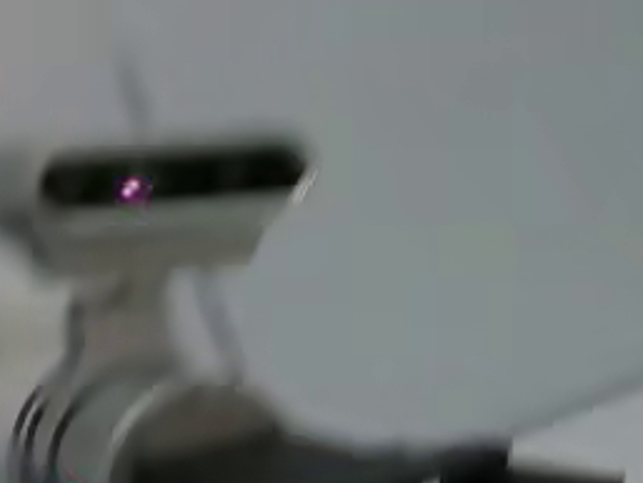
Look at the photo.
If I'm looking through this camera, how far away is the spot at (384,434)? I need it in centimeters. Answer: 91.1 centimeters from the camera.
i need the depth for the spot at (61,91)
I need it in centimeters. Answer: About 86.3 centimeters from the camera.
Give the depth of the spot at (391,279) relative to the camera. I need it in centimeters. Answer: About 90.6 centimeters from the camera.
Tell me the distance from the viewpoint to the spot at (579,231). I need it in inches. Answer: Approximately 36.5 inches.
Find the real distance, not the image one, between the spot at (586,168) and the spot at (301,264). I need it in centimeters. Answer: The distance is about 18.7 centimeters.
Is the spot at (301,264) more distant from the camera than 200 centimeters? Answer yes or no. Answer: no
